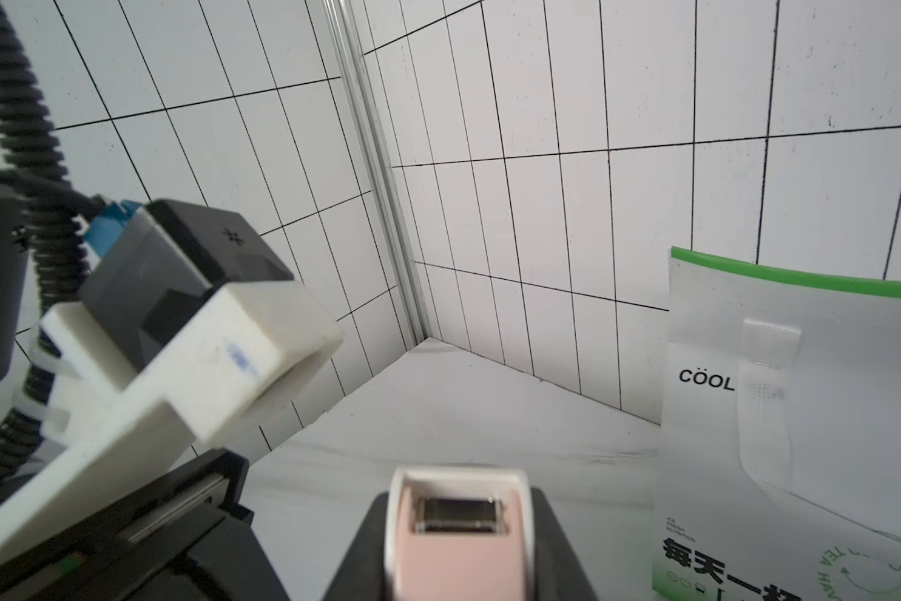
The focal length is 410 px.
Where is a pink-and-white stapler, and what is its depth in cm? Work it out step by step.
Location: (457, 550)
Edge pixels: (383, 556), (534, 556)
Size in pixels = 534 - 383 = 151 px
Actual size ≈ 2.9 cm
Distance from the camera = focal length × actual size / size in pixels = 410 × 2.9 / 151 = 7.9 cm
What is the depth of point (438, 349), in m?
0.724
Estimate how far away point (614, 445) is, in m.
0.462
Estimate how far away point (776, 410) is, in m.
0.245
